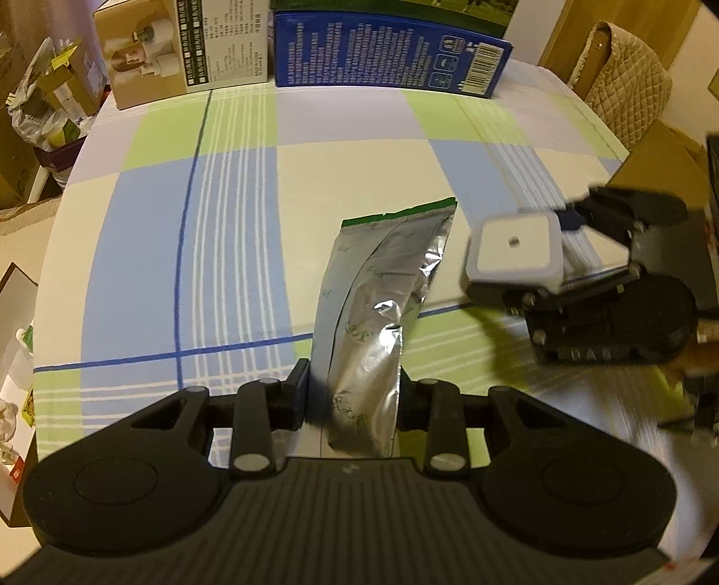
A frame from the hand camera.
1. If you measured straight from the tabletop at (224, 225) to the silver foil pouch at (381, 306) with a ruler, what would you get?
15.1 cm
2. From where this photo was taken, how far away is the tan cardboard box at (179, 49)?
24.9 cm
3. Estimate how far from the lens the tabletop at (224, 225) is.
22.9 cm
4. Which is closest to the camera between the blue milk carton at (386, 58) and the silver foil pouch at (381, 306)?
the silver foil pouch
